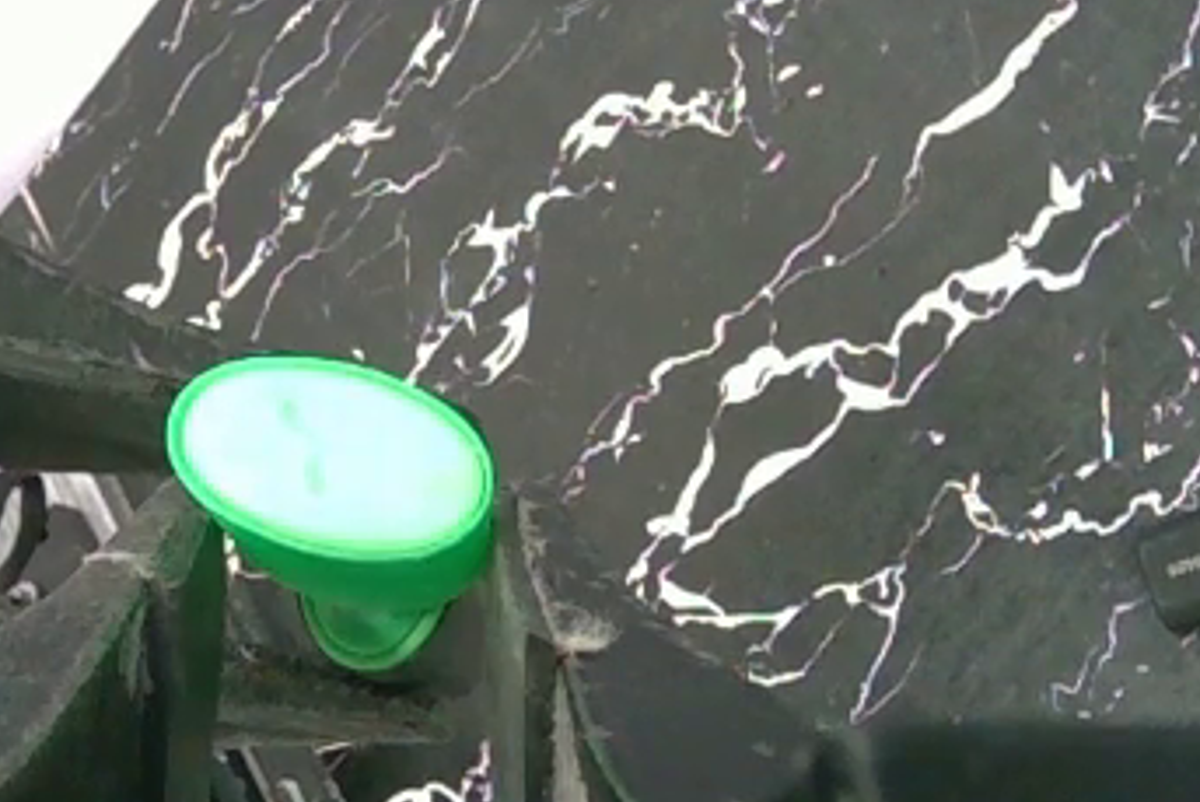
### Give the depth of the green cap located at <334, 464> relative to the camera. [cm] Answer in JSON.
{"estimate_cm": 12.8}

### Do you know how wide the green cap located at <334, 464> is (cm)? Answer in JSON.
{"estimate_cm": 2.7}

